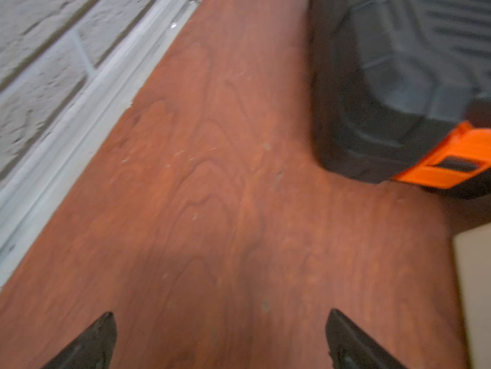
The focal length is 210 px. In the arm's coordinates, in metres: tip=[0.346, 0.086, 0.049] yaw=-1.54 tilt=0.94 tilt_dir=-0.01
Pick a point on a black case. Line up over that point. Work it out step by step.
Black case: at (401, 82)
Going straight down, the gripper lands at: (221, 314)
Error right in the image: about 0.091 m
Error up in the image: about 0.100 m
Image right, in the arm's axes = (cos(yaw), sin(yaw)) = (cos(-1.54), sin(-1.54)) = (0.031, -1.000)
Image up, in the arm's axes = (-sin(yaw), cos(yaw)) = (1.000, 0.031)
Move = error right * image right + error up * image up = 0.091 * (0.031, -1.000) + 0.100 * (1.000, 0.031) = (0.103, -0.088) m
New position = tip + move = (0.346, 0.086) + (0.103, -0.088) = (0.449, -0.002) m
Length of the move = sqrt(0.103^2 + (-0.088)^2) = 0.135 m
Already lined up (within 0.02 m)? 0.135 >= 0.02, so no
